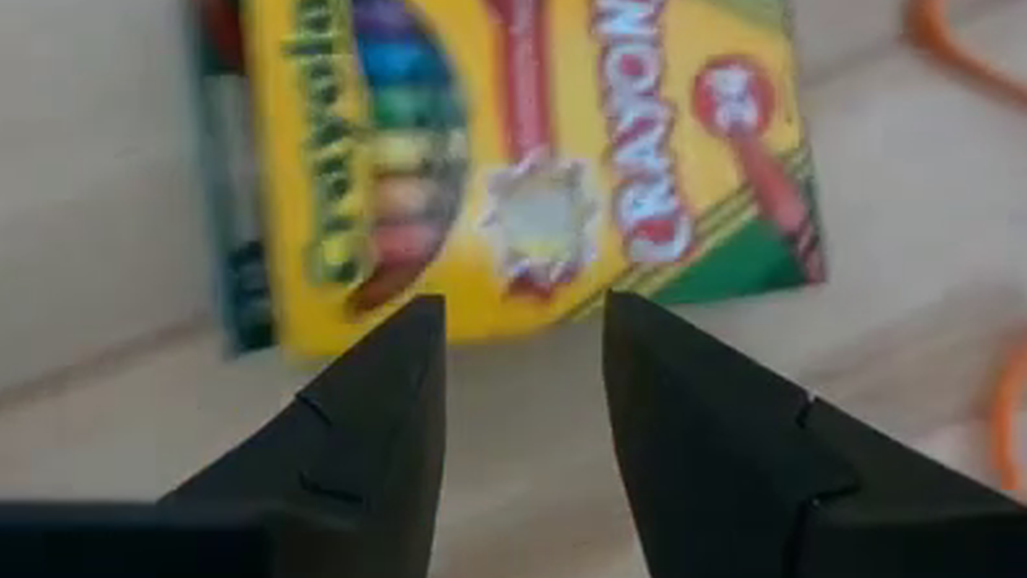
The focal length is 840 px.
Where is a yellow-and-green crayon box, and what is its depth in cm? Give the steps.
Location: (499, 128)
Edge pixels: (256, 147), (798, 89)
Size in pixels = √((798 - 256)² + (147 - 89)²) = 545 px
Real size ≈ 9.6 cm
Distance from the camera = focal length × real size / size in pixels = 840 × 9.6 / 545 = 14.8 cm
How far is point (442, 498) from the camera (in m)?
0.163
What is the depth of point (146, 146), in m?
0.160
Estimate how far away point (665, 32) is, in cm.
14.8
